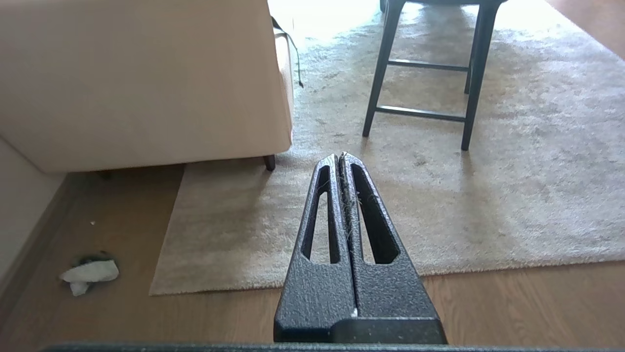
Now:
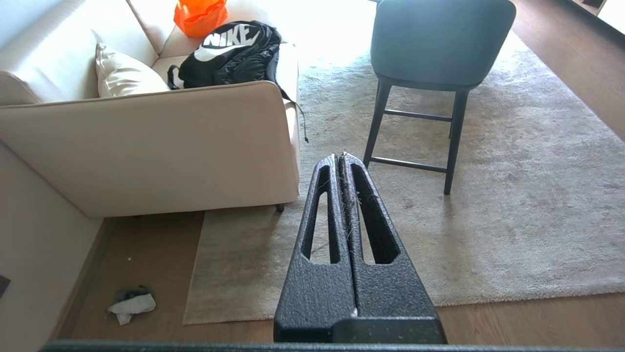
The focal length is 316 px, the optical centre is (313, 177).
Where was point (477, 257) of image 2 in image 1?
[504, 217]
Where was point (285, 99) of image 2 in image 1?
[276, 29]
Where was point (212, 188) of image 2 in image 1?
[186, 132]
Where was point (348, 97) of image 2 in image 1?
[349, 55]
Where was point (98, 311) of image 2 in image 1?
[50, 281]
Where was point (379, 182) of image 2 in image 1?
[386, 138]
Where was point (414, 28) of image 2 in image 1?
out of view
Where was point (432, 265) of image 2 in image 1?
[451, 226]
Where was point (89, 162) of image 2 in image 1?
[30, 90]
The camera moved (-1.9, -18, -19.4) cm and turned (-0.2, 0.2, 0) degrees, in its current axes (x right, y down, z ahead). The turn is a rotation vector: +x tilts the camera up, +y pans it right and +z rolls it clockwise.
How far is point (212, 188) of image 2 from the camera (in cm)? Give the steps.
Same point in image 1: (186, 132)
Lens distortion: small
With the camera's turn undone = (186, 132) rotated by (0.2, -0.2, 0) degrees = (185, 131)
Shift in y = 131 - 188 = -57 px
Pixels from centre = 131 - 177 = -46 px
Depth = (focal length · move down - pixels from centre · move ahead) / shift = (316 · (-18) - (-46) · (-19.4)) / (-57) = (-5688 - 892.4) / (-57) = -6580.4 / (-57) = 115.4 cm
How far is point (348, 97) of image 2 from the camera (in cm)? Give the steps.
Same point in image 1: (349, 55)
Lens distortion: small
With the camera's turn undone = (349, 55) rotated by (0.2, -0.2, 0) degrees = (348, 54)
Shift in y = 54 - 97 = -43 px
Pixels from centre = 54 - 177 = -123 px
Depth = (focal length · move down - pixels from centre · move ahead) / shift = (316 · (-18) - (-123) · (-19.4)) / (-43) = (-5688 - 2386.2) / (-43) = -8074.2 / (-43) = 187.8 cm
